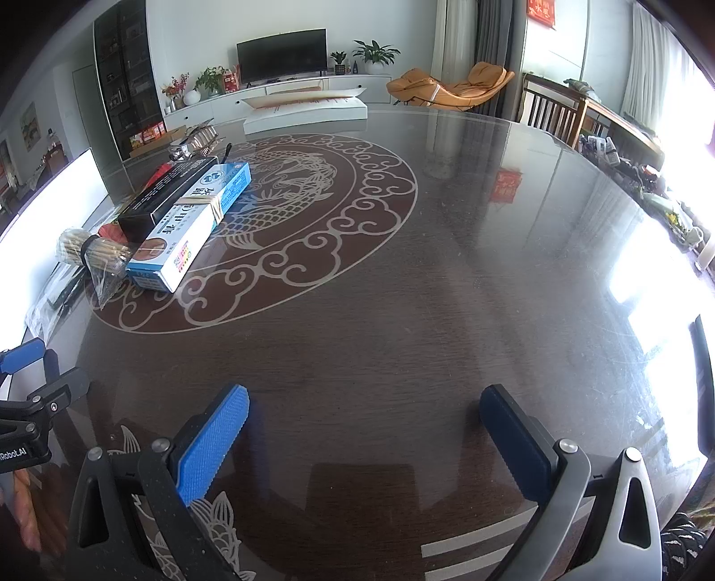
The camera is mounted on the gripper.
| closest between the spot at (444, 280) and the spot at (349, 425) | spot at (349, 425) |
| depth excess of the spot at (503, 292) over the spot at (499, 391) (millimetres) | 57 |
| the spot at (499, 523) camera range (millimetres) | 80 |
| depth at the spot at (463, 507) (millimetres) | 87 |
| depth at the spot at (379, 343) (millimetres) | 138 |
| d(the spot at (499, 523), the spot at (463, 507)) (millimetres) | 21 |
